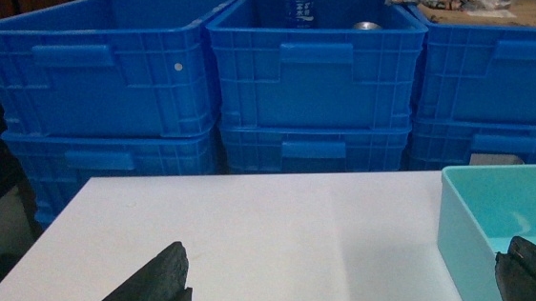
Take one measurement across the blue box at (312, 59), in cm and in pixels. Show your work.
True size ≈ 28.8 cm
Edges: (217, 59), (415, 59)
Size in pixels = 415 − 217 = 198 px
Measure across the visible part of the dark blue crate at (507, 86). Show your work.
True size ≈ 15.6 cm
Edges: (506, 122), (511, 27)
Size in pixels = √((511 − 506)² + (122 − 27)²) = 95 px
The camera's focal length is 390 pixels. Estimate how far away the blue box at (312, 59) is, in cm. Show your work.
Depth = focal length × true size ÷ size in pixels = 390 × 28.8 ÷ 198 = 56.7 cm
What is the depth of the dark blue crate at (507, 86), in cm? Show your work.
Depth = focal length × true size ÷ size in pixels = 390 × 15.6 ÷ 95 = 64.0 cm
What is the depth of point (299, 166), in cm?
64.9
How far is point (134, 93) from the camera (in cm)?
54.4
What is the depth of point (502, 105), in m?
0.633
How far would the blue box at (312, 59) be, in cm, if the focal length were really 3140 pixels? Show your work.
Depth = focal length × true size ÷ size in pixels = 3140 × 28.8 ÷ 198 = 456.7 cm
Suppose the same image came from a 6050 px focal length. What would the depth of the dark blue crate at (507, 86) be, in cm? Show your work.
Depth = focal length × true size ÷ size in pixels = 6050 × 15.6 ÷ 95 = 993.5 cm
